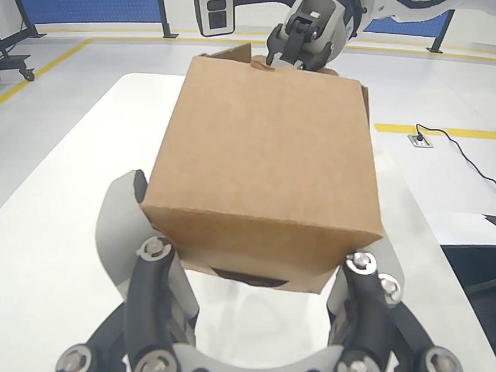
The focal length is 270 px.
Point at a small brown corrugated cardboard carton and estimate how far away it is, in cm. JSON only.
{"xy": [261, 190], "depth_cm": 8.7}
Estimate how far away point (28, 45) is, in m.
2.59
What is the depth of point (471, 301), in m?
0.61
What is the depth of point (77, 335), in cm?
24.9
